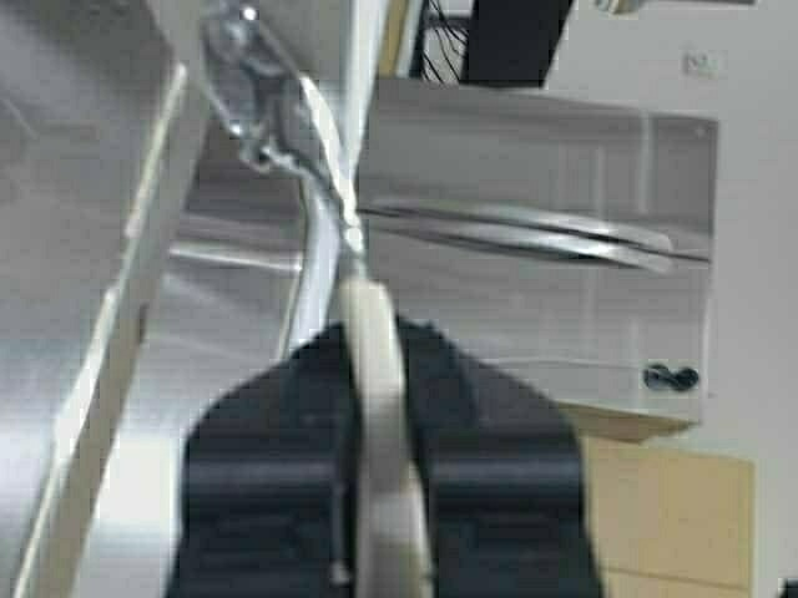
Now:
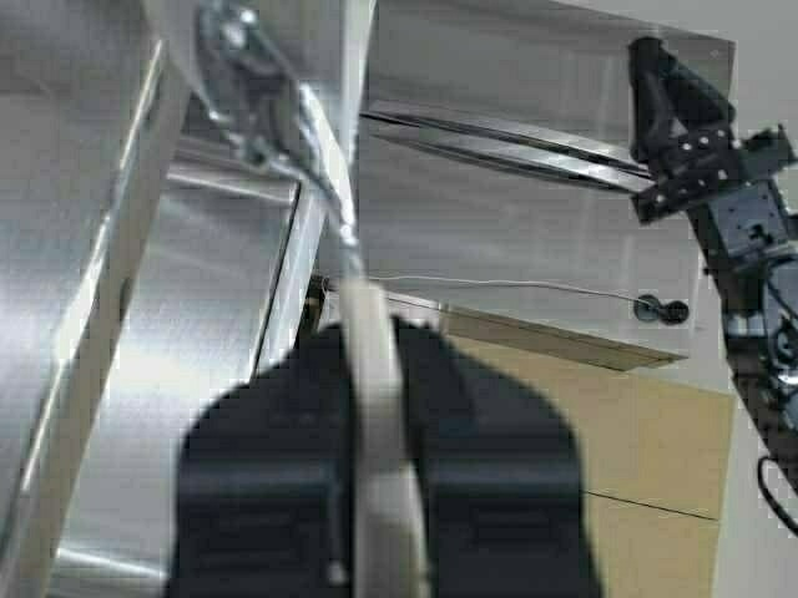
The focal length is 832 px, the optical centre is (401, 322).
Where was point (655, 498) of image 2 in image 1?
[683, 573]
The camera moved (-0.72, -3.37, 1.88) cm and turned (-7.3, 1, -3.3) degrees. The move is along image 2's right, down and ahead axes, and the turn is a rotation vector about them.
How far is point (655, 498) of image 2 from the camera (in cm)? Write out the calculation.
In image 1: (683, 573)
Lens distortion: small
Corrected for the turn = (683, 573) rotated by (7.3, -1, 3.3) degrees = (647, 475)
Parallax in y = 475 - 498 = -23 px
Pixels from centre = 475 - 322 = 153 px
Depth = (focal length * move down - pixels from centre * move ahead) / parallax = (832 * (-3.37) - 153 * 1.88) / (-23) = (-2803.84 - 287.64) / (-23) = -3091.48 / (-23) = 134.4 cm
